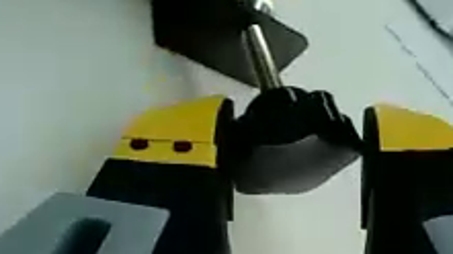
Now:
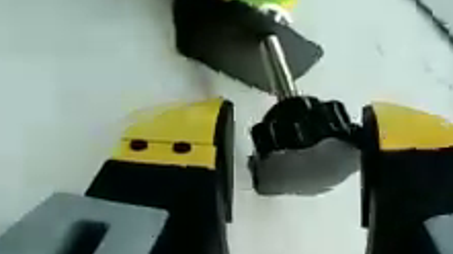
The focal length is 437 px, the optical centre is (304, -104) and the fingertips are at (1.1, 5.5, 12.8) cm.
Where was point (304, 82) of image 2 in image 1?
[288, 74]
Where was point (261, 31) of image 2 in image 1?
[243, 20]
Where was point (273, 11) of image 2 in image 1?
out of view
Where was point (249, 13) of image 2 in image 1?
[229, 0]
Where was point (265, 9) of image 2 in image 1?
out of view
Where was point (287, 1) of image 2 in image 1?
out of view
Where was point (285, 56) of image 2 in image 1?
[269, 46]
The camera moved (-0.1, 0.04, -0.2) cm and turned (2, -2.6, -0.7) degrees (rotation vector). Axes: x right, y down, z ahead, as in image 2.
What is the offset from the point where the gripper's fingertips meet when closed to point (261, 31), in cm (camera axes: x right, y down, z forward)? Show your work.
Match in image 1: (243, 20)
Lens distortion: small
Without the rotation = (243, 20) rotated by (-2, 2.6, 0.7) degrees = (261, 35)
Shift in y = 35 - 31 = 4 px, too small to triangulate
Depth by eye ≈ 15.8 cm
Right of the camera ≈ -1.6 cm
Down from the camera ≈ 5.1 cm
Offset = (right, down, depth) - fingertips = (-1.6, 5.1, 15.8) - (1.1, 5.5, 12.8) = (-2.7, -0.4, 3.0) cm
Between the fingers? no
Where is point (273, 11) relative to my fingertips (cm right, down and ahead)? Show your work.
Match in image 1: out of view, so can't triangulate
Depth by eye ≈ 17.1 cm
Right of the camera = (x - centre x) · depth / focal length = (273 - 304) · 17.1 / 437 = -1.2 cm
Down from the camera = (y - centre y) · depth / focal length = (11 - (-104)) · 17.1 / 437 = 4.5 cm
Offset = (right, down, depth) - fingertips = (-1.2, 4.5, 17.1) - (1.1, 5.5, 12.8) = (-2.3, -1.0, 4.3) cm
Between the fingers? no
